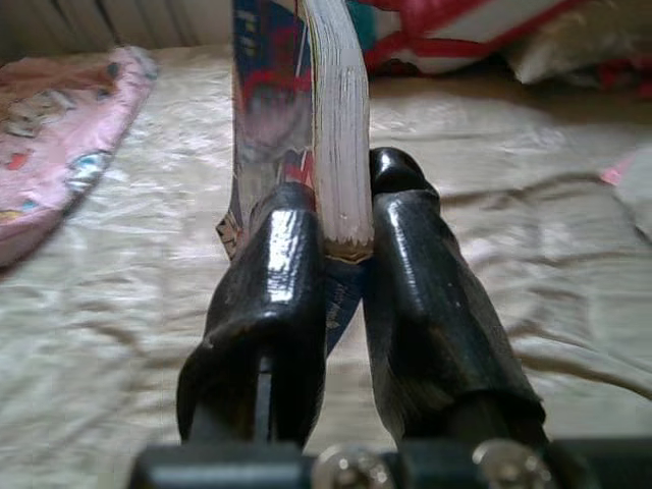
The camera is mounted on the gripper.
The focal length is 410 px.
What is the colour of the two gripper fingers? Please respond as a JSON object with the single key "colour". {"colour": "black"}
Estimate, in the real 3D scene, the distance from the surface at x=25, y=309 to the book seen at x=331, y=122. 65 cm
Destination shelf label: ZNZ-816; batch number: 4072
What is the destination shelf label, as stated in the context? ZNZ-816
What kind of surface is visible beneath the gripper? The surface is a pale, creased fabric covering.
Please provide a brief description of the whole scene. A gripper with two shiny black fingers holds a thick book upright between them. Beneath it is a pale, creased fabric, with a pink patterned cloth on the left and red and white fabric towards the back.
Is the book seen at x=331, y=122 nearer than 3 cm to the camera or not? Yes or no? no
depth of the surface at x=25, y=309 57 cm
